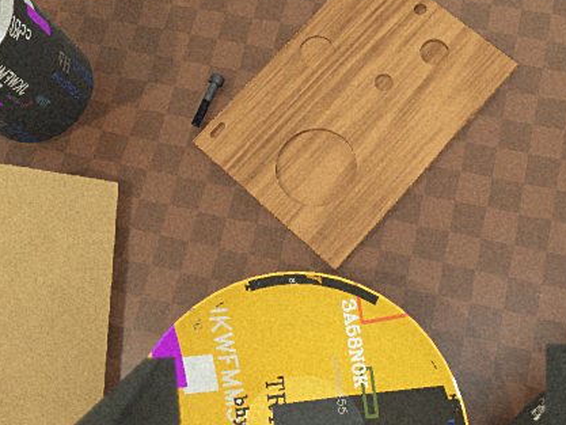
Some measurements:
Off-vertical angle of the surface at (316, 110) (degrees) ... 90°
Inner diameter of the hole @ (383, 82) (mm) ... 11 millimetres
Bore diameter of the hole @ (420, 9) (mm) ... 8 millimetres
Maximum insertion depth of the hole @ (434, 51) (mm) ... 4 millimetres
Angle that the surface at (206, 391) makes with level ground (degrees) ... 36°
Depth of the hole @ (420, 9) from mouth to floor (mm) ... 6 millimetres
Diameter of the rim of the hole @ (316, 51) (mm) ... 22 millimetres
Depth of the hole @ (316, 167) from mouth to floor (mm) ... 4 millimetres
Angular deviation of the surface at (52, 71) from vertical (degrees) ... 0°
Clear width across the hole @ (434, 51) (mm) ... 18 millimetres
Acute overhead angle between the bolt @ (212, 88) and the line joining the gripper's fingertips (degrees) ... 66°
